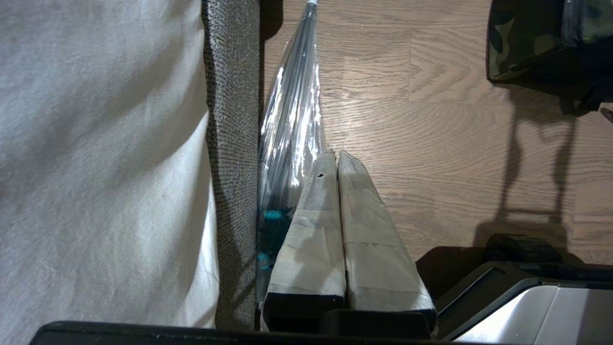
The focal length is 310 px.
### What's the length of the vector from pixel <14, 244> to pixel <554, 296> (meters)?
Around 0.431 meters

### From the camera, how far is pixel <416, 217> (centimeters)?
Around 57.3 centimeters

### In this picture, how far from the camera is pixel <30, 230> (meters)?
Around 0.090 meters

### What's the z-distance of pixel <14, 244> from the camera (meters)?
Around 0.085 meters

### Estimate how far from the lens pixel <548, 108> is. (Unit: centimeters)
Around 56.0 centimeters

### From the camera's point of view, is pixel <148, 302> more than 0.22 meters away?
No

